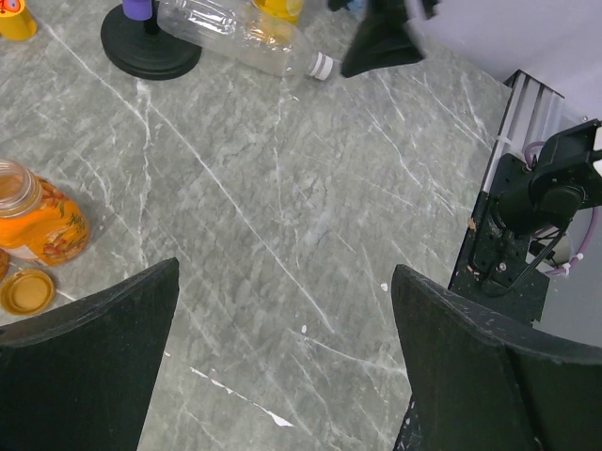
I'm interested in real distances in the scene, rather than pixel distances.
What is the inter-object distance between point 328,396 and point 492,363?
32.3 cm

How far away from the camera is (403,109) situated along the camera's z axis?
52.2cm

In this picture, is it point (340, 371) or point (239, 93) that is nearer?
point (340, 371)

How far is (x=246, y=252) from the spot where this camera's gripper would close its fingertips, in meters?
0.248

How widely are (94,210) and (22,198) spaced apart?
110 millimetres

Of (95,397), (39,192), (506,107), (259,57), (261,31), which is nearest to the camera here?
(95,397)

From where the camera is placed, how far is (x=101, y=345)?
9.2cm

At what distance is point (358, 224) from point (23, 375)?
392mm

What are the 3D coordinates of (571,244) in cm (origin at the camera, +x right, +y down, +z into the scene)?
(38.0, 2.4, 50.9)

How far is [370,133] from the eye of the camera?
491mm

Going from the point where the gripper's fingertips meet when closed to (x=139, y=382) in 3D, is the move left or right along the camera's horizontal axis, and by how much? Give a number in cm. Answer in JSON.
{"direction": "left", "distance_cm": 4.4}

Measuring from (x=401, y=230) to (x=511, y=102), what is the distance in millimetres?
329

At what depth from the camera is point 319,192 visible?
440 millimetres

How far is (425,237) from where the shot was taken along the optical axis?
0.456 metres

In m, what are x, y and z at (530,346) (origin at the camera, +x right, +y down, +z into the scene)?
(0.045, 0.023, 0.072)

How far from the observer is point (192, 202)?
0.396 m

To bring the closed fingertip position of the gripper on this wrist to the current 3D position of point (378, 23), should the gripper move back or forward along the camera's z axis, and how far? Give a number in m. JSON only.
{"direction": "forward", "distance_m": 0.134}

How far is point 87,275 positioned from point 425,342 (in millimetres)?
335

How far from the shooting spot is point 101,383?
0.302 feet

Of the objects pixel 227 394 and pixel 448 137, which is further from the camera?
pixel 448 137

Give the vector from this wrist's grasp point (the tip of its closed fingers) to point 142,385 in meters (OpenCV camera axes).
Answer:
(-0.044, 0.032, -0.033)

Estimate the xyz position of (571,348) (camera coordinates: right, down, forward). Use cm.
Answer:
(5.4, 2.4, 7.2)

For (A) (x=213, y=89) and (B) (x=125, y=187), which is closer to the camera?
(B) (x=125, y=187)

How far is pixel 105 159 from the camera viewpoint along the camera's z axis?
0.388 metres

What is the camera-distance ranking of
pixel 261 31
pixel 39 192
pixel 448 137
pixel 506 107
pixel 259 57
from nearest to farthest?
pixel 39 192
pixel 261 31
pixel 259 57
pixel 448 137
pixel 506 107

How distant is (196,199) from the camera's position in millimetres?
398

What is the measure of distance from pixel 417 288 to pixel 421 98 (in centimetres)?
49.3
